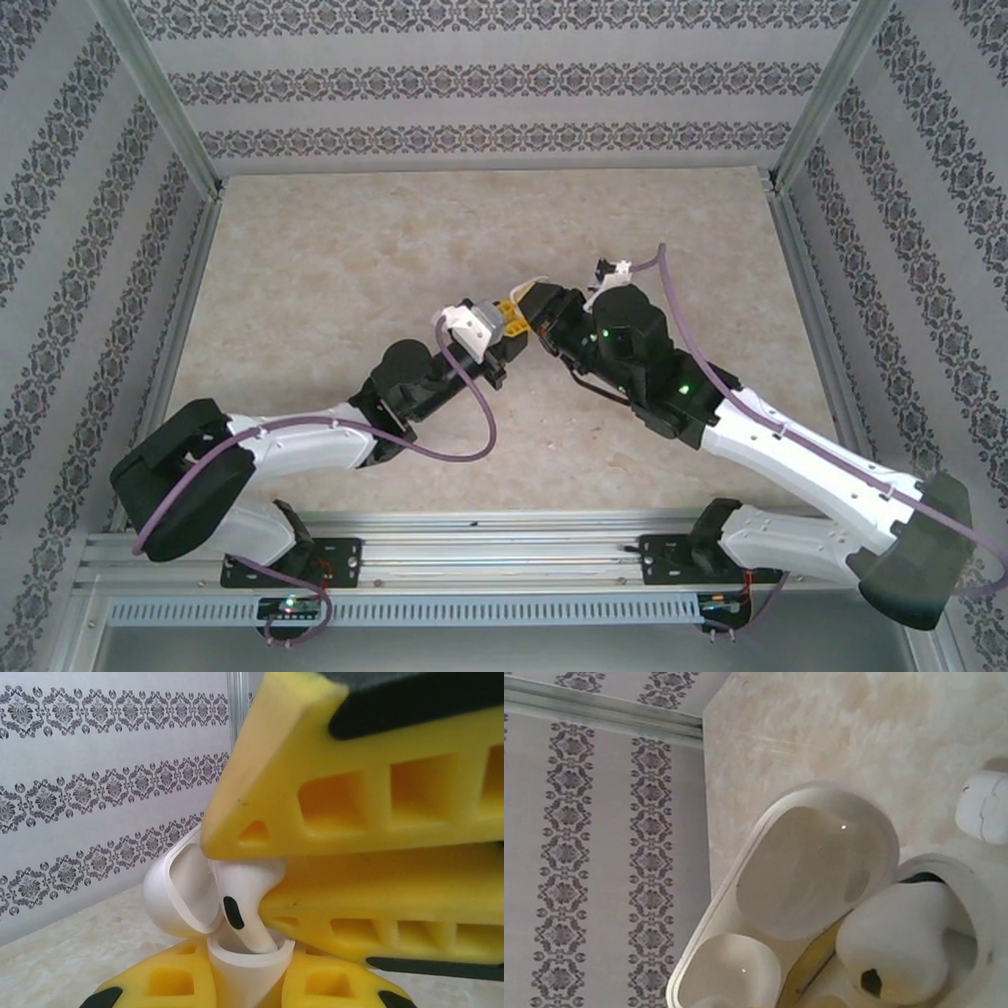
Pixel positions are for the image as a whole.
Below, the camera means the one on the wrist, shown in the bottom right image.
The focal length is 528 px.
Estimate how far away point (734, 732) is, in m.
0.753
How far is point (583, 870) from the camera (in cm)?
77.7
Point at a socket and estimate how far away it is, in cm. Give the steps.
Pixel: (729, 978)
Endpoints: (686, 972), (781, 981)
Span in the image = sqrt((781 - 686)^2 + (981 - 972)^2) = 95 px
True span: about 1.8 cm
Distance = focal length * true span / span in the image = 528 * 1.8 / 95 = 10.0 cm
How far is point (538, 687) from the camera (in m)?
0.817
